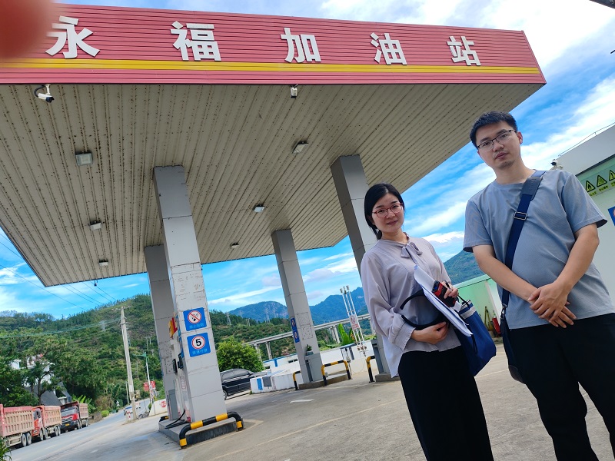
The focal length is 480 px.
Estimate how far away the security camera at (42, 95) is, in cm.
732.8
